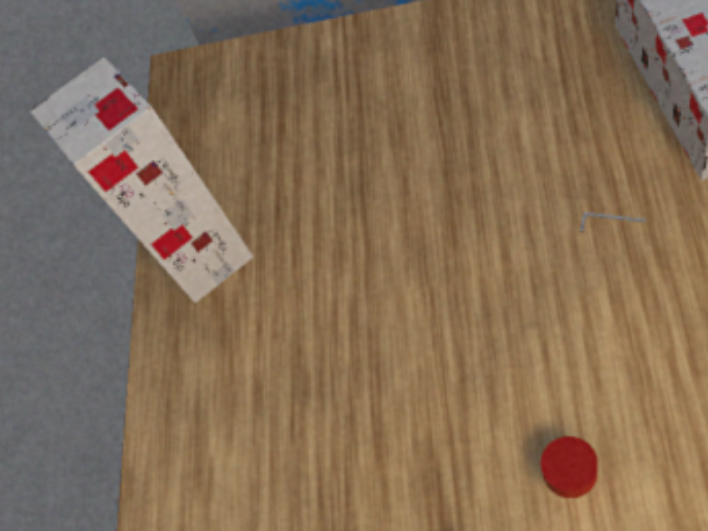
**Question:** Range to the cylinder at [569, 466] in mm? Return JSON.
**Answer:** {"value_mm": 602}

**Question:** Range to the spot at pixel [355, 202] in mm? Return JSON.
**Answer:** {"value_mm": 788}

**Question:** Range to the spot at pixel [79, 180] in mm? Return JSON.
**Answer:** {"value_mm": 2199}

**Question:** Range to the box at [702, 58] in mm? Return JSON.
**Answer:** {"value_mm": 682}

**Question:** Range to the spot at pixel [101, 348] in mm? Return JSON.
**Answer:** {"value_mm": 1934}

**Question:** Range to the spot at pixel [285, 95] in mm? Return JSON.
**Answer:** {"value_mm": 872}

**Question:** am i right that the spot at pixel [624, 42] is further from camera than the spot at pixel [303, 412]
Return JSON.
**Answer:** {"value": true}

